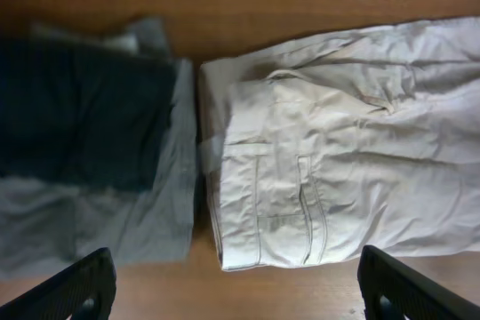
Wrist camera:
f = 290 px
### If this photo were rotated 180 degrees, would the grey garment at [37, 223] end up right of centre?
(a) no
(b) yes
b

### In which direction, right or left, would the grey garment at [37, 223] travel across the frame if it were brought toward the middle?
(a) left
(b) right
b

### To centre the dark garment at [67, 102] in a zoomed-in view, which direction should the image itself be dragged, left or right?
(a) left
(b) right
b

